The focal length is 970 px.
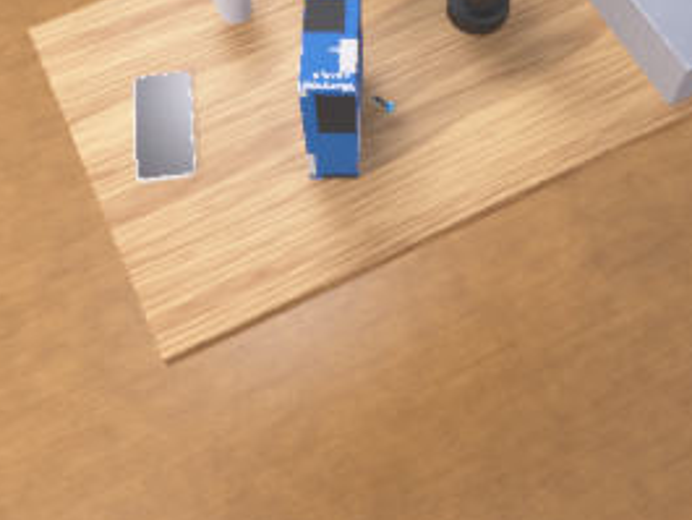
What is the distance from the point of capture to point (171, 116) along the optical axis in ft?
4.02

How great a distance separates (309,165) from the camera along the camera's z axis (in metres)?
1.16

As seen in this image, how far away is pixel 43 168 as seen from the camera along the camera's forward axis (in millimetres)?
2255

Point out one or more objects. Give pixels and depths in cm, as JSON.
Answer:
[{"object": "phone", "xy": [163, 126], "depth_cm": 121.9}, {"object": "box", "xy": [332, 69], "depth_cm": 101.0}]

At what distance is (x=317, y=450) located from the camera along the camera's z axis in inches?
78.67

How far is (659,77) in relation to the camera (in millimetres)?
1207

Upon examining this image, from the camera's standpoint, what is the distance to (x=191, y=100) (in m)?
1.23
